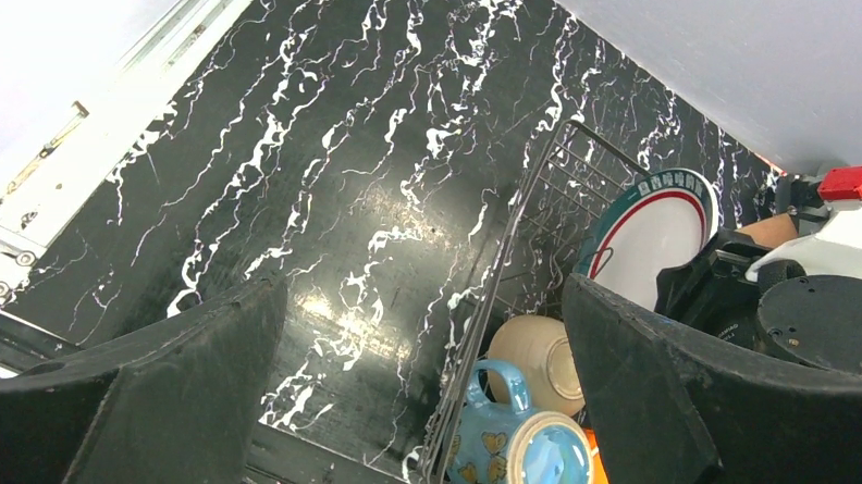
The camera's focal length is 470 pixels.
<question>Distance from the end of the fingers to the blue mug located at column 520, row 445, please. Roughly is fine. Spell it out.</question>
<answer>two hundred sixty-three millimetres</answer>
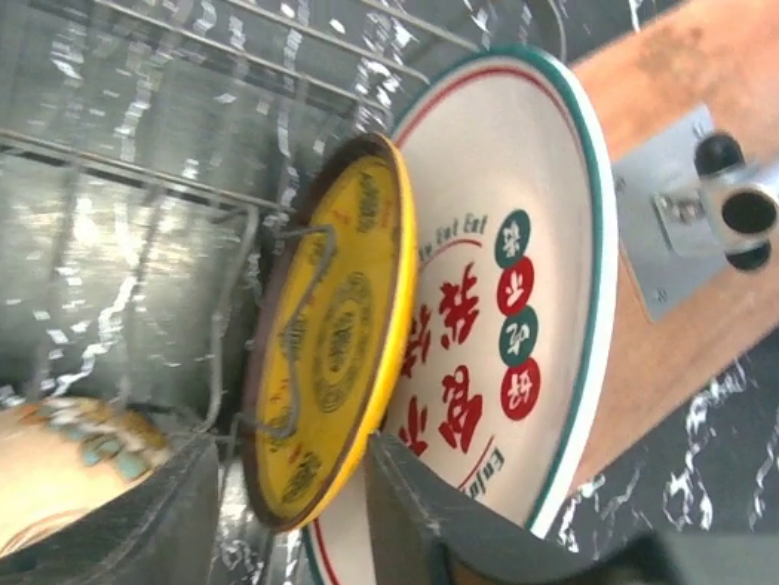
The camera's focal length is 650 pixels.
<question>Distance from the end of the fingers to the woven-look yellow plate located at column 349, row 325, please. Roughly is fine. Spell it out.</question>
<answer>one hundred millimetres</answer>
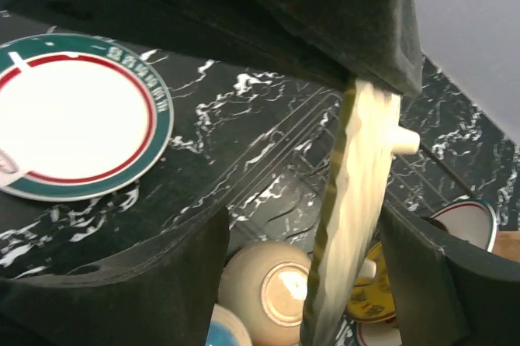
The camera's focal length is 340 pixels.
<question>Distance from the end of the fingers to the yellow plate located at column 370, row 305, please. Roughly is fine. Spell it out.</question>
<answer>two hundred sixty-one millimetres</answer>
